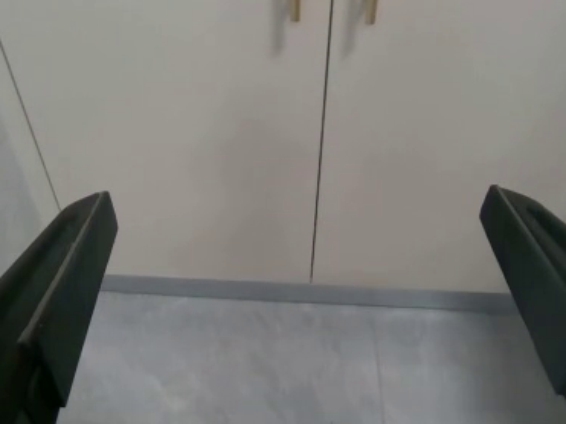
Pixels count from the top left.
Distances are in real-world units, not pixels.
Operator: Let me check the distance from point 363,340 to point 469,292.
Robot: 0.209 m
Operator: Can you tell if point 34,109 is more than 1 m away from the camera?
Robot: No
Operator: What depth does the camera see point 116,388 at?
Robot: 0.851 m
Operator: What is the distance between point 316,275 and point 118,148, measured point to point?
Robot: 0.401 m
